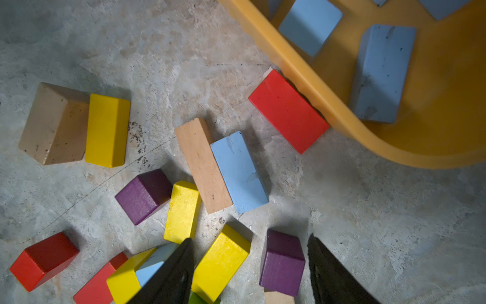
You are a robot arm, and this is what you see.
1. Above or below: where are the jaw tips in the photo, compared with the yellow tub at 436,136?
below
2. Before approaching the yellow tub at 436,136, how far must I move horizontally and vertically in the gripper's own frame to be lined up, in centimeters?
10.4 centimeters to the right, 5.2 centimeters up
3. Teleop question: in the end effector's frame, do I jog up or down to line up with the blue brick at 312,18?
up
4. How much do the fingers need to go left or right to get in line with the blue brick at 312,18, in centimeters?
4.1 centimeters to the right
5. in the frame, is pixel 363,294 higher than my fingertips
no
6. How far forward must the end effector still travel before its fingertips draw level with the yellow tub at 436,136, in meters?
0.026 meters
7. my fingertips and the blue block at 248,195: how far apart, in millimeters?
48 millimeters
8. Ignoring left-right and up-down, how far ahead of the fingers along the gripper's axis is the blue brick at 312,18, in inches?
2.8 inches
